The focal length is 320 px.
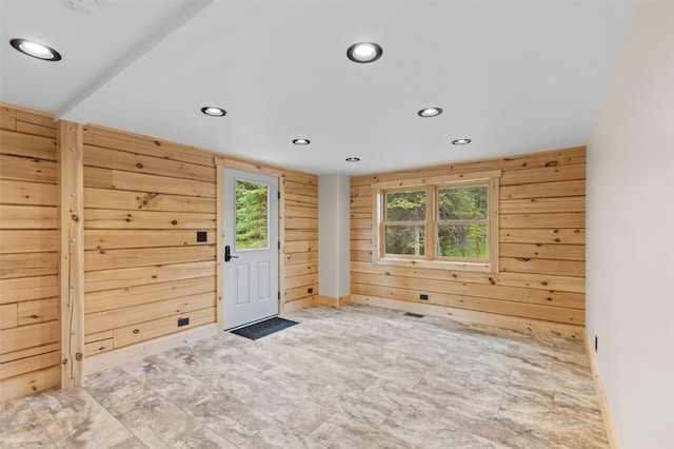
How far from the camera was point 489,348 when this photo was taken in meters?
3.44

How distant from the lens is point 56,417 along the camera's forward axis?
2.20 meters

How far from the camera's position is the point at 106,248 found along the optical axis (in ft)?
9.71

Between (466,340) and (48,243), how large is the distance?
4.16 metres

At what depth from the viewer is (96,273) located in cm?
288

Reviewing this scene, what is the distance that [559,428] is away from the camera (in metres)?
2.08

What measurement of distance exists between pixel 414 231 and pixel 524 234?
1539 mm

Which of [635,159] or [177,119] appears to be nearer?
[635,159]

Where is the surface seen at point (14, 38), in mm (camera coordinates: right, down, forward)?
(-1578, -909, 1560)

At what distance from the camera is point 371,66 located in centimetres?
182

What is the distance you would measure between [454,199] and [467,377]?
2609mm

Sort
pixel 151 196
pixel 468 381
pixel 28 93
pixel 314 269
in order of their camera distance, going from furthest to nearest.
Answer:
pixel 314 269 → pixel 151 196 → pixel 468 381 → pixel 28 93

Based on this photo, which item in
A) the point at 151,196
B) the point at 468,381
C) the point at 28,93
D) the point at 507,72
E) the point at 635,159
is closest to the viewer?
the point at 635,159

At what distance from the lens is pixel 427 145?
11.7ft

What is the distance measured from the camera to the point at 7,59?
176cm

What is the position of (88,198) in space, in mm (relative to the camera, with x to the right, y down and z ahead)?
(-2209, -230, 2842)

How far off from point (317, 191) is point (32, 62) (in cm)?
392

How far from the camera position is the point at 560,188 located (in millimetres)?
3754

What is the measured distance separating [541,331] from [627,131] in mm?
3033

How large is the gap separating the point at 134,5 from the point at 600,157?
3.18m

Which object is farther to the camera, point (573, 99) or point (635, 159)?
point (573, 99)

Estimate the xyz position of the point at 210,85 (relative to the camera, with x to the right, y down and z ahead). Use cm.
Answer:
(-82, -89, 206)

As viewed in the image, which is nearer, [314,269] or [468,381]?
[468,381]
